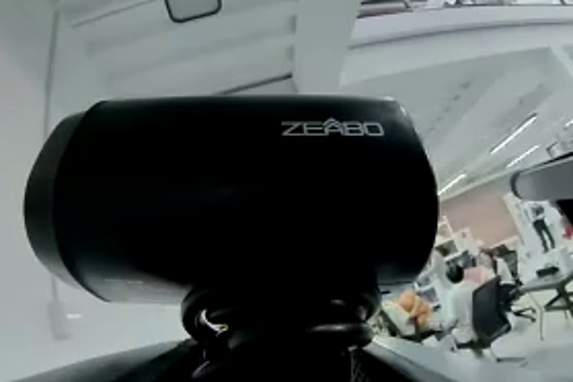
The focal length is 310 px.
How far away does the hair dryer sit from the point where this was shot?
=> 3.8 inches
Before I do anything, I need to know how wide the hair dryer is.
=> 2.6 inches
